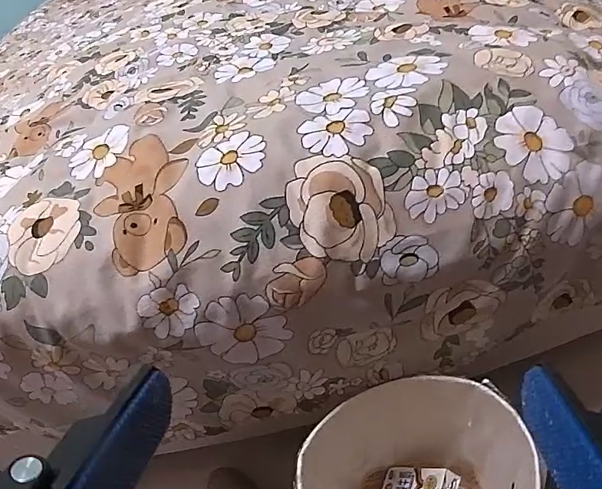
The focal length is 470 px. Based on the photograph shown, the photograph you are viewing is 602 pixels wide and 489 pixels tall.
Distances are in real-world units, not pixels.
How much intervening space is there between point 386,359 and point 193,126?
1.032 ft

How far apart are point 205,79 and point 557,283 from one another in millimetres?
479

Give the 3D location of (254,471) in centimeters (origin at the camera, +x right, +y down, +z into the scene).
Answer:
(-8.6, 38.7, 73.7)

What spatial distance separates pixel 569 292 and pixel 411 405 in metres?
0.228

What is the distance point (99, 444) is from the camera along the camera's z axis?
85 millimetres

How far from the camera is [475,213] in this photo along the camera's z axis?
0.372m

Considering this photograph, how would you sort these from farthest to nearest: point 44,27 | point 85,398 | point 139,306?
point 44,27, point 85,398, point 139,306

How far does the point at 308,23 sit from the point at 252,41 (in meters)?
0.089

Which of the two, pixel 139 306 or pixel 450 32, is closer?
pixel 139 306

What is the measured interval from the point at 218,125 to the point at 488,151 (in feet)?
0.830

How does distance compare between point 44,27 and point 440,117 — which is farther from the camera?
point 44,27

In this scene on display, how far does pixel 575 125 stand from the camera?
0.366 metres

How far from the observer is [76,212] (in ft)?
1.342

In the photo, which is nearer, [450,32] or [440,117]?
[440,117]

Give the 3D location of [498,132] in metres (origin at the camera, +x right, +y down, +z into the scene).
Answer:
(0.170, -0.097, 0.374)

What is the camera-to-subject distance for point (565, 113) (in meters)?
0.372

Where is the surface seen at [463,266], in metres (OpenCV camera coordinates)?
(0.141, 0.019, 0.391)

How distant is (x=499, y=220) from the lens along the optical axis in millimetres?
374

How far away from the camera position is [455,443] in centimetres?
57.0

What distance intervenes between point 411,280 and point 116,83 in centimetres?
51.1

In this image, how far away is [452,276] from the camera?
0.398 m

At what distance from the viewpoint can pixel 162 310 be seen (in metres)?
0.374

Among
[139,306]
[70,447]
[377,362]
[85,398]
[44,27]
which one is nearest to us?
[70,447]
